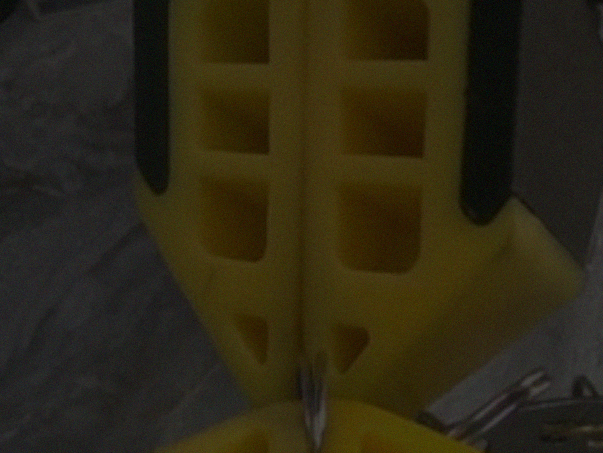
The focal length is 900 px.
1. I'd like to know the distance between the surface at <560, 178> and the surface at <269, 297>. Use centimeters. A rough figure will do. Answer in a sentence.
As the crow flies, the surface at <560, 178> to the surface at <269, 297> is 4 cm.
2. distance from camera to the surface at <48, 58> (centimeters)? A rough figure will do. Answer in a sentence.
Measured from the camera, the surface at <48, 58> is 47 cm away.
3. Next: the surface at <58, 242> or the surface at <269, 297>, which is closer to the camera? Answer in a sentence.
Comparing the surface at <58, 242> and the surface at <269, 297>, the smaller distance from the camera belongs to the surface at <269, 297>.
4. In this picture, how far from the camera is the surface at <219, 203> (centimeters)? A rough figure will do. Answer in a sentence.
Relative to the camera, the surface at <219, 203> sits at a depth of 11 cm.
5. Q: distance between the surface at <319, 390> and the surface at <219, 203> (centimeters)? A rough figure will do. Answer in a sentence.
From the surface at <319, 390> to the surface at <219, 203> it is 3 cm.
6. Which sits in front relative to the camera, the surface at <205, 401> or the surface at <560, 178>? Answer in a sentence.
In the comparison between the surface at <205, 401> and the surface at <560, 178>, the closer to the camera is the surface at <560, 178>.
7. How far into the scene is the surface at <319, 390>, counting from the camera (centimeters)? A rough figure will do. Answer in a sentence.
In camera coordinates, the surface at <319, 390> has a depth of 10 cm.
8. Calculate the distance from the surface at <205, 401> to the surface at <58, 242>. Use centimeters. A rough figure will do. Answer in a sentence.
The surface at <205, 401> and the surface at <58, 242> are 11 cm apart.
